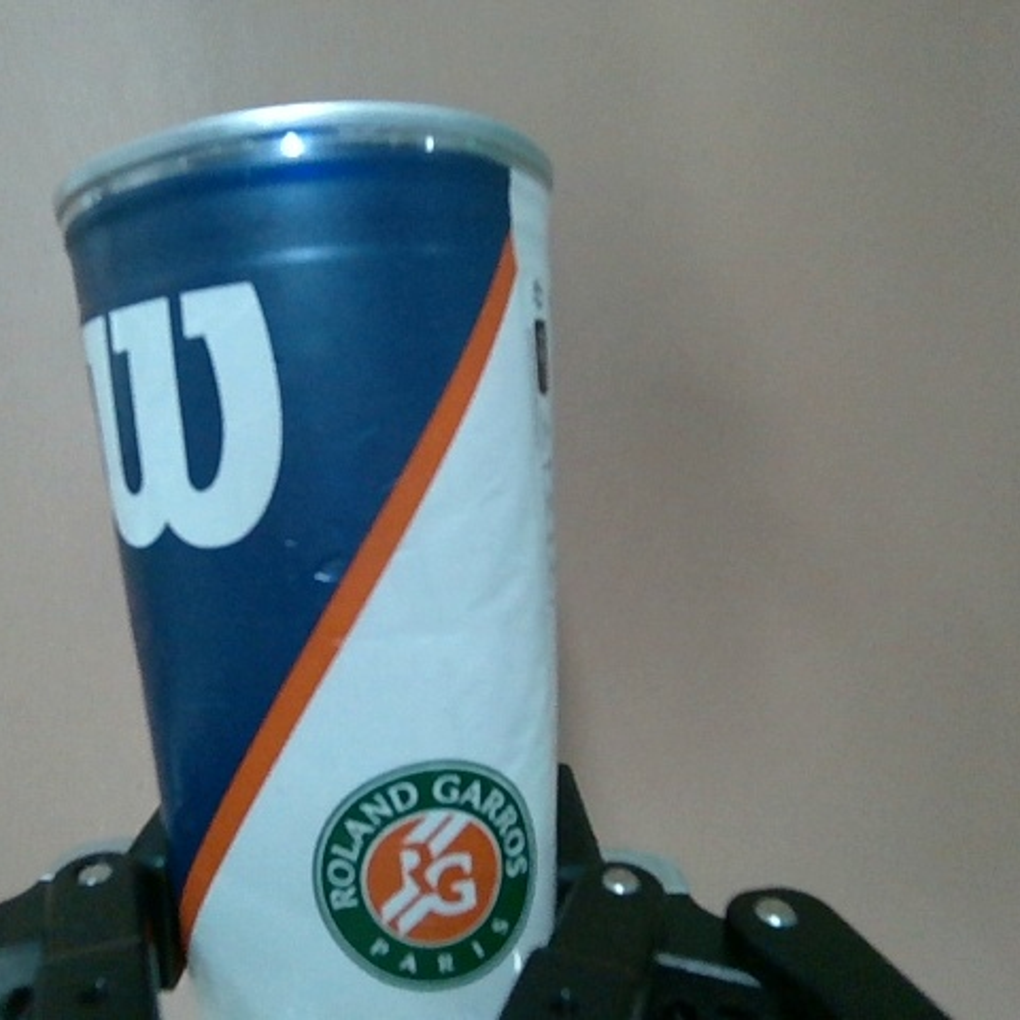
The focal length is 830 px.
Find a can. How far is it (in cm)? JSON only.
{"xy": [313, 277], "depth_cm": 9.4}
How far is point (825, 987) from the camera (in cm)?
9.2
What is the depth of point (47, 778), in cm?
30.3
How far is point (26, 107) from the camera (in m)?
0.340
